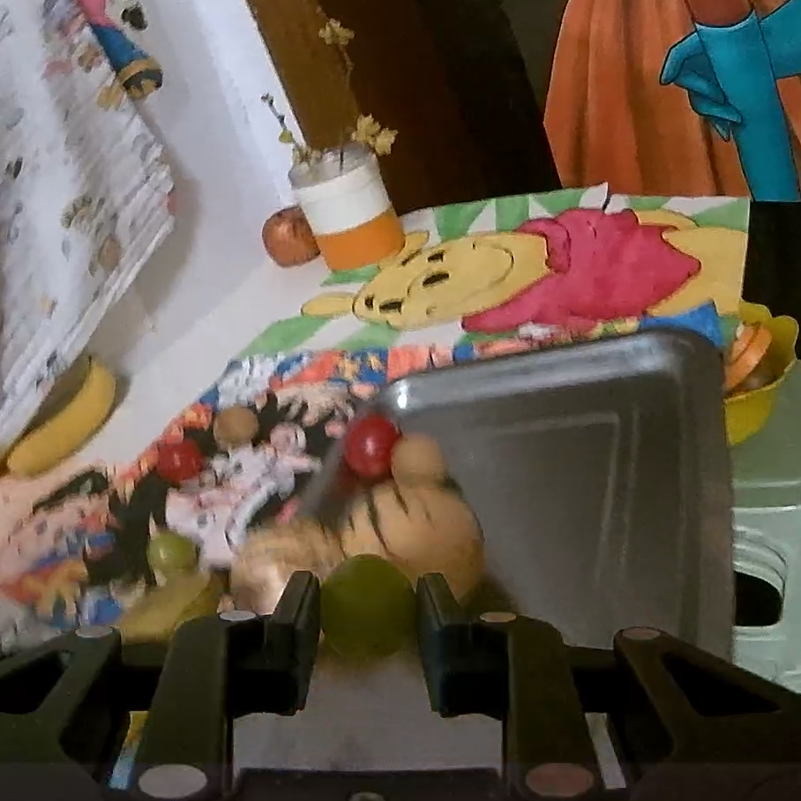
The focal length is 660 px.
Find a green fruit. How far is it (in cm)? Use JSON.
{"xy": [367, 598], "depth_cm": 13.8}
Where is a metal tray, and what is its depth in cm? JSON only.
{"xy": [587, 459], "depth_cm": 28.4}
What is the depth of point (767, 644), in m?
0.65
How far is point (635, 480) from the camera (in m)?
0.26
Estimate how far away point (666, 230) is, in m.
0.45
